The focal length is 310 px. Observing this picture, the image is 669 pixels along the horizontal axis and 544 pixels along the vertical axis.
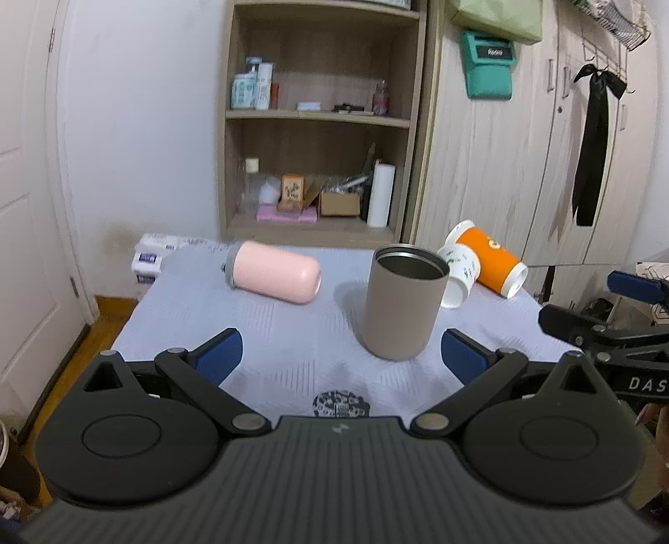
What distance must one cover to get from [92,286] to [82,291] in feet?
0.282

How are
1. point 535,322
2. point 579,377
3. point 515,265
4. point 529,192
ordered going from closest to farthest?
1. point 579,377
2. point 535,322
3. point 515,265
4. point 529,192

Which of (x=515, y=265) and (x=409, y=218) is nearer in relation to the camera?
(x=515, y=265)

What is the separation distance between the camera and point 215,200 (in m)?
1.110

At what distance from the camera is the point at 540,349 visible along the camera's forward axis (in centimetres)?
33.3

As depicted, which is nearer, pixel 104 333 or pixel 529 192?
pixel 529 192

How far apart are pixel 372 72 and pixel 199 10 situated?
690mm

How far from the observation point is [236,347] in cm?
13.2

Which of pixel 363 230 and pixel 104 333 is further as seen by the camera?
pixel 104 333

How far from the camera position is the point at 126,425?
49mm

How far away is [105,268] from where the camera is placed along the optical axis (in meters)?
1.164

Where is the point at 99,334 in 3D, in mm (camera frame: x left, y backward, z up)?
(1159, -1149, -364)

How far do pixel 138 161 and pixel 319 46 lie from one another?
0.802 m

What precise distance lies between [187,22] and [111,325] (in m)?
1.392

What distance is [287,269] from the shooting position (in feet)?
1.223

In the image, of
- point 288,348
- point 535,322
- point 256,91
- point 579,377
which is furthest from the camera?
point 256,91

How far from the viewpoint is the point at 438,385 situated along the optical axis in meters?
0.284

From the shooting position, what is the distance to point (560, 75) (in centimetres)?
60.6

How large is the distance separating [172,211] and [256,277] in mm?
950

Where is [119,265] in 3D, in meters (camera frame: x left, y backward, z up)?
(1.007, -1.173, -0.032)

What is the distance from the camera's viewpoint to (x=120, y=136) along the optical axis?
933 mm

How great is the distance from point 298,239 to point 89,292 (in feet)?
3.944

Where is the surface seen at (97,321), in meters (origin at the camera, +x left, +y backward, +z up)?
(1.238, -1.218, -0.321)
